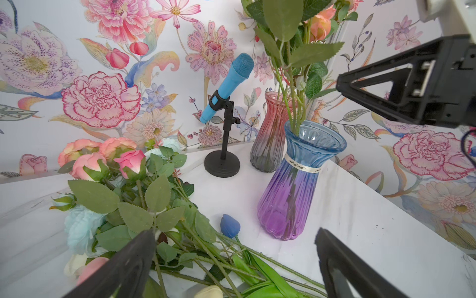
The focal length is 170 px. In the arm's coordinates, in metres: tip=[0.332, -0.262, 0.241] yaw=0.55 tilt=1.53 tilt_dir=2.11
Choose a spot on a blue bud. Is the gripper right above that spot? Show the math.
Blue bud: pixel (230, 227)
Going straight down, the gripper lands: below the picture
Gap right in the picture ≈ 0.023 m
Gap up in the picture ≈ 0.150 m
Picture right, in the arm's axes = (cos(yaw), sin(yaw)) = (cos(0.55), sin(0.55)) = (0.853, 0.523)
Picture up, in the arm's axes = (-sin(yaw), cos(yaw)) = (-0.523, 0.853)
Move = gap right × picture right + gap up × picture up = 0.023 × (0.853, 0.523) + 0.150 × (-0.523, 0.853) = (-0.059, 0.140) m
Goal = tip + move = (0.332, -0.262) + (-0.059, 0.140) = (0.273, -0.122) m
Length of the move = √((-0.059)² + 0.140²) = 0.152 m
Lined up (within 0.02 m)? 0.152 ≥ 0.02, so no
